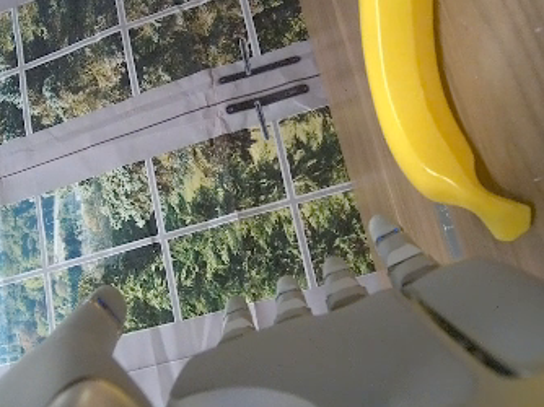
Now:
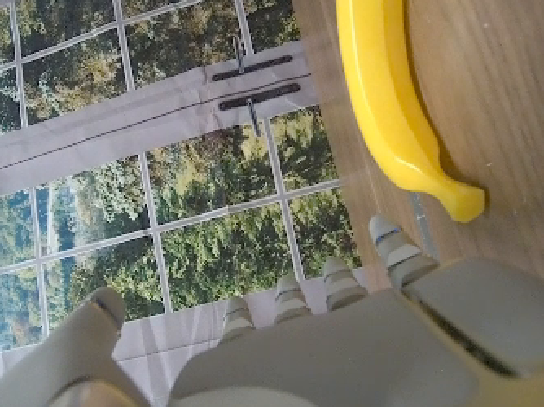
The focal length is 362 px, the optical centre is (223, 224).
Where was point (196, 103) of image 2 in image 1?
[203, 106]
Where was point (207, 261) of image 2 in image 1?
[217, 268]
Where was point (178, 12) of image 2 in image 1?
[183, 13]
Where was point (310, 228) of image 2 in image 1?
[321, 233]
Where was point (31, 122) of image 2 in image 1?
[36, 129]
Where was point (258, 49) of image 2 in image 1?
[264, 50]
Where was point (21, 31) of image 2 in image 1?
[24, 37]
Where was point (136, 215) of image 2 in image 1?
[143, 222]
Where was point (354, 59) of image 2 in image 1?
[380, 64]
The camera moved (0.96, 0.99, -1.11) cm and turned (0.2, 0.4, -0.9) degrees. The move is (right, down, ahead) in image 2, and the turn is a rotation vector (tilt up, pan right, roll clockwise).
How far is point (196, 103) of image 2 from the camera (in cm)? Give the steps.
Same point in image 1: (203, 106)
Lens distortion: small, but non-square pixels can throw off triangulation
Estimated depth: about 57.0 cm
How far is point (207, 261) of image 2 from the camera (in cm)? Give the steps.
Same point in image 1: (217, 268)
Lens distortion: small
Corrected for the turn = (217, 268) rotated by (-0.2, -0.4, 0.9) degrees = (214, 269)
Parallax in y = 269 - 261 = 8 px, too small to triangulate
Estimated depth: about 53.8 cm
